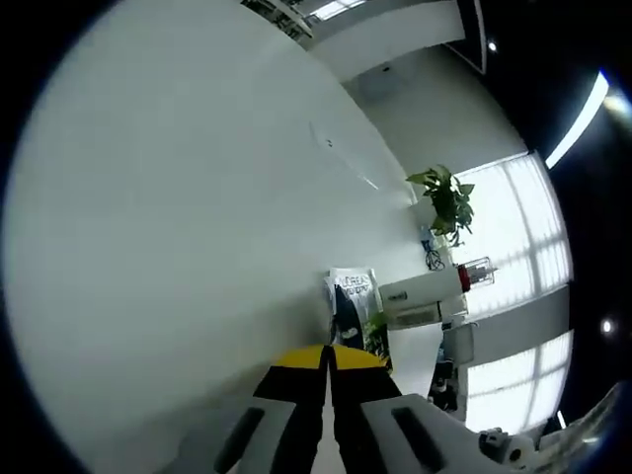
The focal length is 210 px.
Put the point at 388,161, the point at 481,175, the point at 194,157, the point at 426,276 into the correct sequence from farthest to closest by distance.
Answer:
the point at 481,175 > the point at 388,161 > the point at 426,276 > the point at 194,157

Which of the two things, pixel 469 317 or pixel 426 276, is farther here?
pixel 469 317

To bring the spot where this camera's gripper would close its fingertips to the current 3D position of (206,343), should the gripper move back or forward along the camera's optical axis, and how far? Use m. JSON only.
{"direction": "back", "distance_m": 0.034}

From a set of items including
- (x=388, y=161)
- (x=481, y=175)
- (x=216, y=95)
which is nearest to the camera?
(x=216, y=95)

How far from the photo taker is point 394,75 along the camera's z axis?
226.5cm

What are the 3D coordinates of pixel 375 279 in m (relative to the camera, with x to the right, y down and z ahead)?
(0.069, 0.043, 0.280)

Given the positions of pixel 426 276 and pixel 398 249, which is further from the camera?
pixel 398 249

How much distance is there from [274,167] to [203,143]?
75 mm

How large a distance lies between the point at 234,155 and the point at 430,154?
2.716 m

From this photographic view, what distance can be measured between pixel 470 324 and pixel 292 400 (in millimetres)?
2247

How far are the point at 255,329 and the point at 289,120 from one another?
247mm

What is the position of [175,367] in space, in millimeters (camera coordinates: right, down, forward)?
(-74, 58, 70)

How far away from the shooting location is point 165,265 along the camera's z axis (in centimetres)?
8.4

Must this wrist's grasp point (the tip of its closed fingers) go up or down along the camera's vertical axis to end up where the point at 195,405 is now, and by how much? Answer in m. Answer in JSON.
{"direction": "down", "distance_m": 0.030}

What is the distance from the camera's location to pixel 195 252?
10.1 cm

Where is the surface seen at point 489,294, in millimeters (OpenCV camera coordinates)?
(1963, 548, 1892)

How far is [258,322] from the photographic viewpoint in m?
0.123

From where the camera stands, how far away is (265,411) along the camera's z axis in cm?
5.0

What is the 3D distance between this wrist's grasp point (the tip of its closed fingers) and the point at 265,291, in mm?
46

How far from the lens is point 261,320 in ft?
0.412

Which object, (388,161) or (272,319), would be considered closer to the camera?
(272,319)

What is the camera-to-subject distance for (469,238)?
2.042 m

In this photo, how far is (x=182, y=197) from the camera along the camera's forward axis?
0.101 metres

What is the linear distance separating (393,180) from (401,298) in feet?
2.198

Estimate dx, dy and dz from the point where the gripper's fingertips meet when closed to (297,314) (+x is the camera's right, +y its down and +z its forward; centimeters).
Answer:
(-1.9, 0.0, 3.0)

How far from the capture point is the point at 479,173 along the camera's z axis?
1.917m

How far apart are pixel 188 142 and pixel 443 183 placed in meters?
1.086
